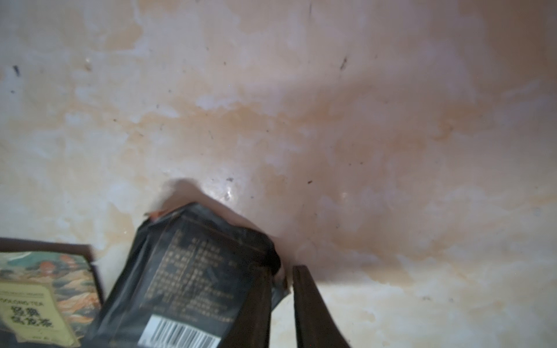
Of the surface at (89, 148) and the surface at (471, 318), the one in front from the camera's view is the surface at (89, 148).
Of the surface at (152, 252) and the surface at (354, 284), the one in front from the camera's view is the surface at (152, 252).
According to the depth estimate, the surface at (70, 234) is 97 mm from the camera.
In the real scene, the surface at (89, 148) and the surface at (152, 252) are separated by 50 mm, point to point.
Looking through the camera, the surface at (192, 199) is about 90 mm away.
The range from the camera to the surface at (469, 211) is 89 mm.
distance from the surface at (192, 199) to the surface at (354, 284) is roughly 92 mm
